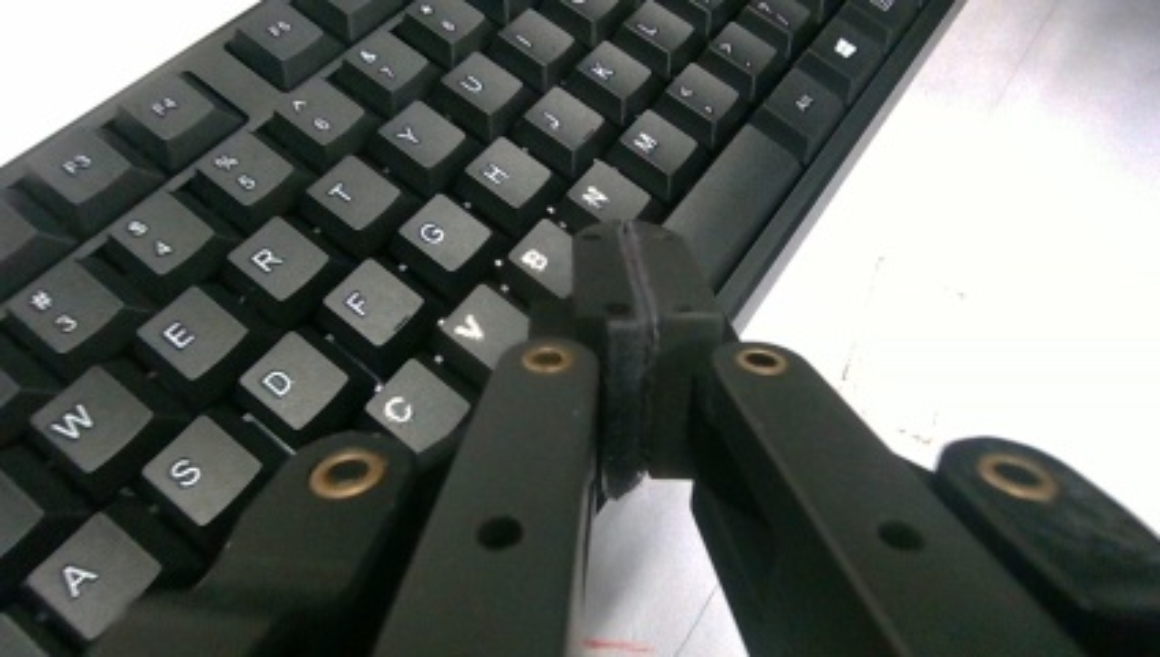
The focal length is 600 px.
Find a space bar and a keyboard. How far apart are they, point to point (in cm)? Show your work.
Space bar: pixel (723, 212), depth: about 12.6 cm
Keyboard: pixel (288, 228), depth: about 11.0 cm
Gap in the image plane: about 8.5 cm
Depth gap = 12.6 - 11.0 = 1.6 cm
Distance = sqrt(gap in the image plane^2 + depth gap^2) = sqrt(8.5^2 + 1.6^2) = 8.6 cm
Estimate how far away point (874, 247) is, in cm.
14.9
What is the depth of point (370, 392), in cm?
10.5
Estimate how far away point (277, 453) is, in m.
0.10
